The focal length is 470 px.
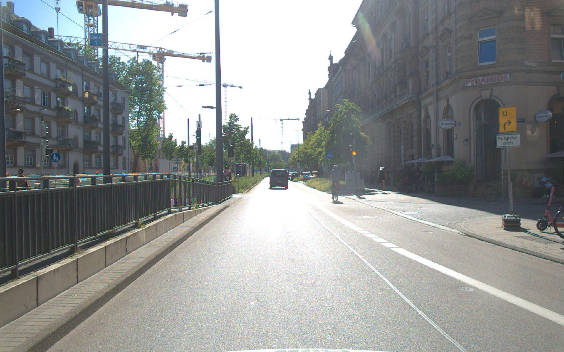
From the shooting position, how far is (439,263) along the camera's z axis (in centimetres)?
803

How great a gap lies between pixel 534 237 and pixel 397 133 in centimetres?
3069

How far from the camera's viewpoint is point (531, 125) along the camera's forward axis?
24685mm

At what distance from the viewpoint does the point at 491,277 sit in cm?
703

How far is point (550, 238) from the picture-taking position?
10.5m

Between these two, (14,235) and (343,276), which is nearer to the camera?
(14,235)

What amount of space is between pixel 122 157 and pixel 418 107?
187ft

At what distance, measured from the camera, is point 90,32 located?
748 centimetres

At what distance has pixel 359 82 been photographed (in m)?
58.5

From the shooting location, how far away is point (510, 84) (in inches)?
965

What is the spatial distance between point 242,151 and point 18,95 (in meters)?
22.6

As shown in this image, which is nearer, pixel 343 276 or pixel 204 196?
pixel 343 276

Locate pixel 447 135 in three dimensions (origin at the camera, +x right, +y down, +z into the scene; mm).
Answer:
(9882, -2205, 29197)

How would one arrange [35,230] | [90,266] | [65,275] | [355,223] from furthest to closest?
[355,223]
[90,266]
[65,275]
[35,230]

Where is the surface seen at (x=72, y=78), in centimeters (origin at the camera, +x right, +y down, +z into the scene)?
(-2680, -1134, 5948)

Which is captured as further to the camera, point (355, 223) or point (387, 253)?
point (355, 223)

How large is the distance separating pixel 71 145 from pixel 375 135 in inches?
1423

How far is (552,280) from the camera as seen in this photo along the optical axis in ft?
22.4

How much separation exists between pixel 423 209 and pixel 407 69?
21840 millimetres

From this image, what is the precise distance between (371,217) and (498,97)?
1359 centimetres

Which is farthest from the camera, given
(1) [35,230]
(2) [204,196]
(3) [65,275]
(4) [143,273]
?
(2) [204,196]

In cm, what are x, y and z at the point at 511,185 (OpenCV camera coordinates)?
(1068, 56, 2250)

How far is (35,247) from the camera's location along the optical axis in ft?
16.6
